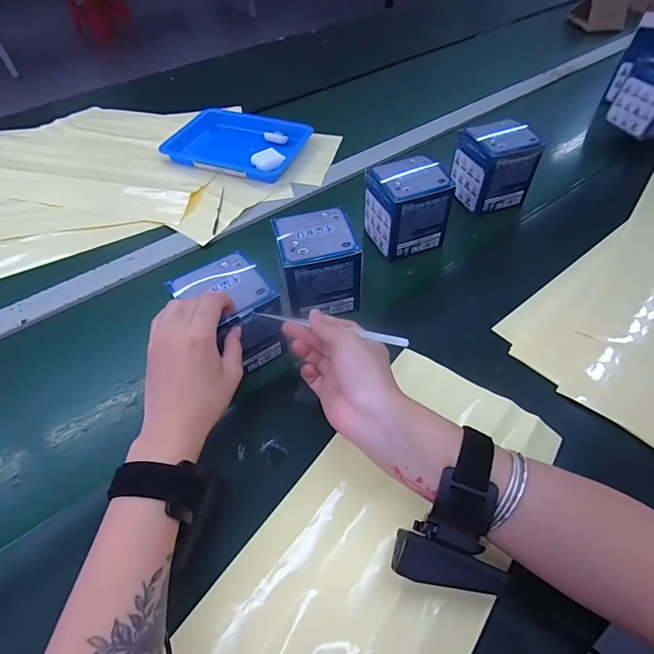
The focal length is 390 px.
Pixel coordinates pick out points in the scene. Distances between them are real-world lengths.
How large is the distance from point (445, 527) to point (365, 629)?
103 mm

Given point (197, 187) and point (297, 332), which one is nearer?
point (297, 332)

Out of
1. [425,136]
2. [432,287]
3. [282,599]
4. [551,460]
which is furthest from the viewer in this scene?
[425,136]

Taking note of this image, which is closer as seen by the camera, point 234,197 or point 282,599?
point 282,599

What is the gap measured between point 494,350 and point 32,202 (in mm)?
691

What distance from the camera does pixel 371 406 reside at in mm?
268

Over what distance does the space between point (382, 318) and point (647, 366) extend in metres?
0.269

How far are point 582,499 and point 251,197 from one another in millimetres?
541

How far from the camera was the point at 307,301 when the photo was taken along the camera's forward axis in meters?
0.425

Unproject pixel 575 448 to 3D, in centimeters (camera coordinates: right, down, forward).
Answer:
(21.7, 10.6, 34.1)

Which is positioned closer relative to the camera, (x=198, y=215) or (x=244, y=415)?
(x=244, y=415)

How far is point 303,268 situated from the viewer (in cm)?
39.1

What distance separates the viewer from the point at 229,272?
0.378 m

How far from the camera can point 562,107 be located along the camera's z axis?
47.74 inches

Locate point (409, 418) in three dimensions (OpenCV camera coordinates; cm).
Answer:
(5.5, 6.1, 26.3)

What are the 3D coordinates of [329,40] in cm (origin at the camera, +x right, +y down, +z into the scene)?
(0.7, -73.9, 101.0)

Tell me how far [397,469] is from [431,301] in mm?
261

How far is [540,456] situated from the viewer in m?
0.341

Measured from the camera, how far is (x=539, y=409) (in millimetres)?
362

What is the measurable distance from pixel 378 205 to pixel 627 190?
1.317 ft

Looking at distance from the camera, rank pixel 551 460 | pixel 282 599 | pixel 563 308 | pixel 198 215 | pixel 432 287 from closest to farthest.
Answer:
pixel 282 599, pixel 551 460, pixel 563 308, pixel 432 287, pixel 198 215

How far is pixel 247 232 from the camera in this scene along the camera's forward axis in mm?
562

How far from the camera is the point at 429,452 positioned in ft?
0.840
